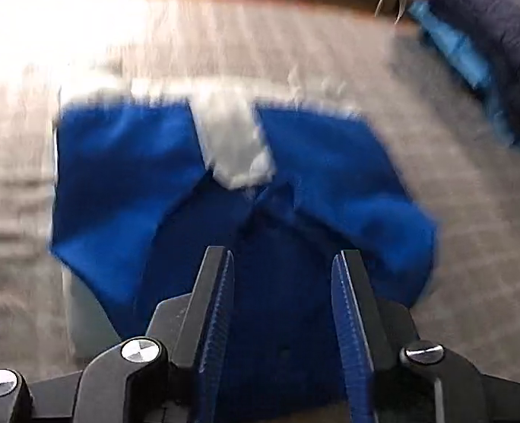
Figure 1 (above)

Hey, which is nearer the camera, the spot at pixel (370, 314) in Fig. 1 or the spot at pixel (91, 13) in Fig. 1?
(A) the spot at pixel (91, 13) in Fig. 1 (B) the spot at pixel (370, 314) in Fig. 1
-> B
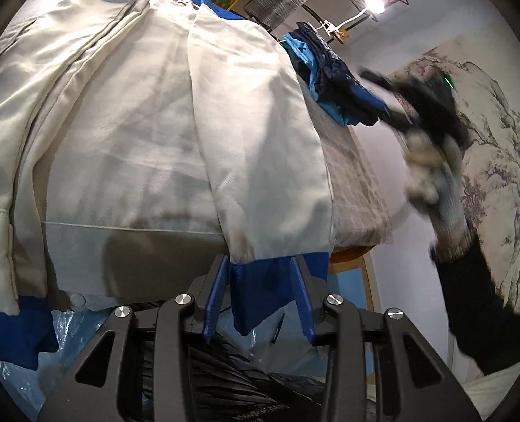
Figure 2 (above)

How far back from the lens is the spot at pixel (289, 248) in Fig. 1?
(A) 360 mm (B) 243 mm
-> A
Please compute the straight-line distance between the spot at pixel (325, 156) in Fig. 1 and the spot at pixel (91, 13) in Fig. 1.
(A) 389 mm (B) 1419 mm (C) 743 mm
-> A
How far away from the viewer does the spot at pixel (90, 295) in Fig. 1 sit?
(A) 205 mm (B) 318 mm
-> B
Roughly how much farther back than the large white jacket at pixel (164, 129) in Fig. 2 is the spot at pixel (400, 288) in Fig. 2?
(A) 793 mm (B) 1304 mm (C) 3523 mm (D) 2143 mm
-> A
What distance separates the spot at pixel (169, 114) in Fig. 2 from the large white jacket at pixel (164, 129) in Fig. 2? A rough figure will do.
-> 19 mm.
